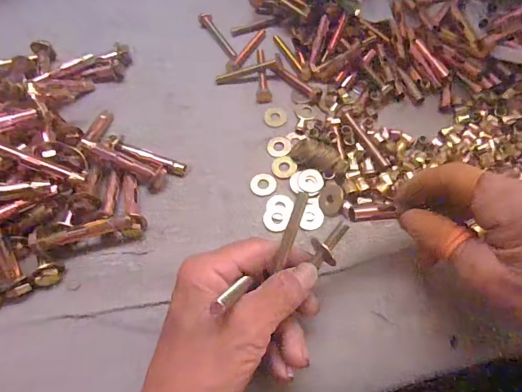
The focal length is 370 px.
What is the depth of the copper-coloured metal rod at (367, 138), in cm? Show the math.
Edge pixels: (344, 111), (386, 168)
Real size ~ 5.8 cm
Size in the image = sqrt((386 - 344)**2 + (168 - 111)**2) = 71 px
Depth = focal length * real size / size in the image = 370 * 5.8 / 71 = 30.2 cm
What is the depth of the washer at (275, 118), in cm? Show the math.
Edge pixels: (263, 118), (287, 117)
Real size ~ 2.1 cm
Size in the image = sqrt((287 - 263)**2 + (118 - 117)**2) = 24 px
Depth = focal length * real size / size in the image = 370 * 2.1 / 24 = 32.4 cm
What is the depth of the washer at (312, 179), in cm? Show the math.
Edge pixels: (297, 181), (324, 181)
Real size ~ 2.1 cm
Size in the image = 324 - 297 = 27 px
Depth = focal length * real size / size in the image = 370 * 2.1 / 27 = 28.8 cm
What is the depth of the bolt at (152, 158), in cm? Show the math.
Edge pixels: (107, 140), (187, 173)
Real size ~ 6.9 cm
Size in the image = sqrt((187 - 107)**2 + (173 - 140)**2) = 87 px
Depth = focal length * real size / size in the image = 370 * 6.9 / 87 = 29.3 cm
